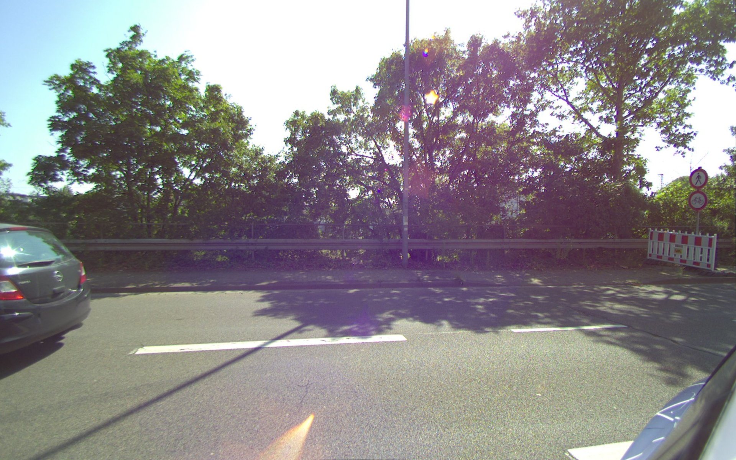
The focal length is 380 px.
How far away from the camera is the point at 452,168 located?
46.4ft

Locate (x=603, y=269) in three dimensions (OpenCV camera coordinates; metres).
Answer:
(7.20, 1.26, 11.39)

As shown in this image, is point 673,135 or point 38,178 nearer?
point 38,178

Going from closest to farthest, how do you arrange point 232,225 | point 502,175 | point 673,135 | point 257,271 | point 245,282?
point 245,282
point 257,271
point 232,225
point 502,175
point 673,135

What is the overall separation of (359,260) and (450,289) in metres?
3.61

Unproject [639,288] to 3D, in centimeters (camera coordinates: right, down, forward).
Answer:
(651, 142, 894)

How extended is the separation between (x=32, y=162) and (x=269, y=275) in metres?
7.86

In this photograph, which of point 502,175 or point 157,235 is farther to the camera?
point 502,175

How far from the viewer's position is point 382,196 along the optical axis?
48.6 ft

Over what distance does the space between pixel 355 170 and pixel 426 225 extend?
3.31m

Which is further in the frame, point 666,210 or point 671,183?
point 671,183

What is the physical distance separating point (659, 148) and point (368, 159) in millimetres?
11791

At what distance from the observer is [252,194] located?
11.4m

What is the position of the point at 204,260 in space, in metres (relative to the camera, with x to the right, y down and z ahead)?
(-4.55, 0.96, 10.93)

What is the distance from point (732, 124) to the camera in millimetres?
19817

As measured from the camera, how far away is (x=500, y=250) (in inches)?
464

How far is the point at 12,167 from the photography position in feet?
50.4

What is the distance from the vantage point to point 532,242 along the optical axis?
12.4 meters

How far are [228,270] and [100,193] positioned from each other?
535cm

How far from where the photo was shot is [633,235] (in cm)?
1550

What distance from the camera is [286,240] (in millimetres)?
11211

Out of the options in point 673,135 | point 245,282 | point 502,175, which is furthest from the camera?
point 673,135

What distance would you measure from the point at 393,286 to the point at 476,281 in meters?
2.08
